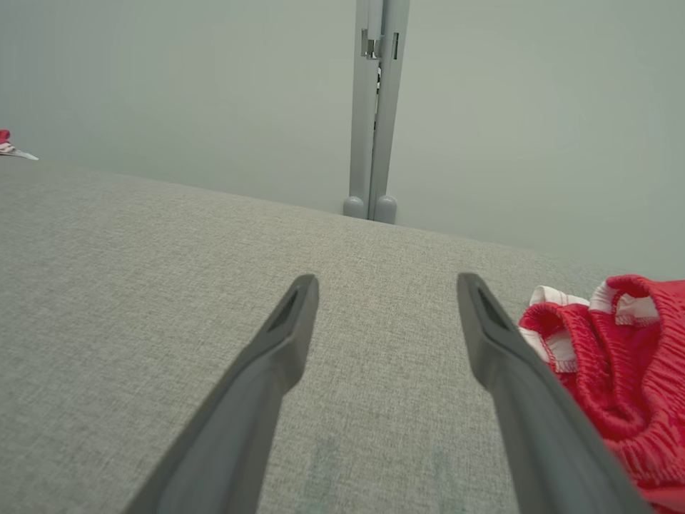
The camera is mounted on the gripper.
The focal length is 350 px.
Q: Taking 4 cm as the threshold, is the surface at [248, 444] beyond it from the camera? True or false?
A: true
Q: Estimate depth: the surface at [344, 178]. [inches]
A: I'd estimate 24.2 in.
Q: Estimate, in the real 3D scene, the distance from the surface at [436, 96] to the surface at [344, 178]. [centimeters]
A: 19.8 cm or so.
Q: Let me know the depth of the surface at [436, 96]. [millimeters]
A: The camera is 517 mm from the surface at [436, 96].
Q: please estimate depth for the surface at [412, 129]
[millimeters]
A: Estimated at 554 mm.
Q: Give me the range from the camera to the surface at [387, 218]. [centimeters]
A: It's 64.8 cm away.
